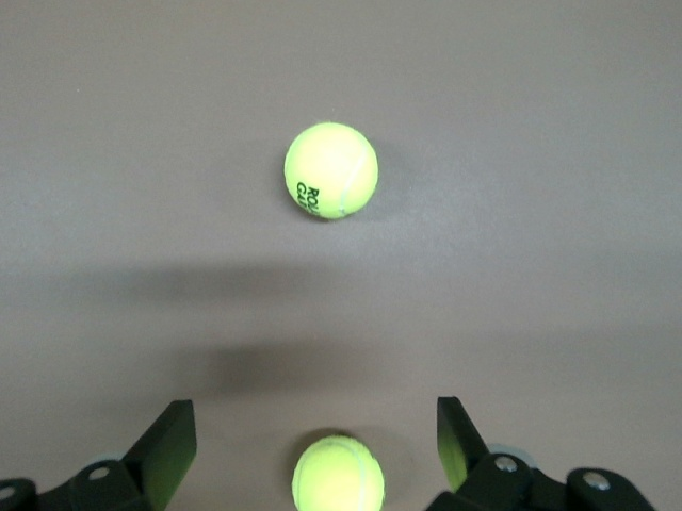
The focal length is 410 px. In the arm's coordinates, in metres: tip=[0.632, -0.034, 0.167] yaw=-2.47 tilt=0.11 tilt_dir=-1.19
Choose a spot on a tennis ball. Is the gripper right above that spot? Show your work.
Tennis ball: at (330, 162)
Going straight down, the gripper lands at: (321, 328)
Error right in the image ≈ 0.008 m
Error up in the image ≈ 0.121 m
Image right, in the arm's axes = (cos(yaw), sin(yaw)) = (cos(-2.47), sin(-2.47)) = (-0.783, -0.622)
Image up, in the arm's axes = (-sin(yaw), cos(yaw)) = (0.622, -0.783)
Move = error right · image right + error up · image up = 0.008 · (-0.783, -0.622) + 0.121 · (0.622, -0.783) = (0.069, -0.100) m
Target = tip + move = (0.632, -0.034) + (0.069, -0.100) = (0.701, -0.134) m
Length of the move = √(0.069² + (-0.100)²) = 0.121 m
Lined up (within 0.02 m)? 0.121 ≥ 0.02, so no
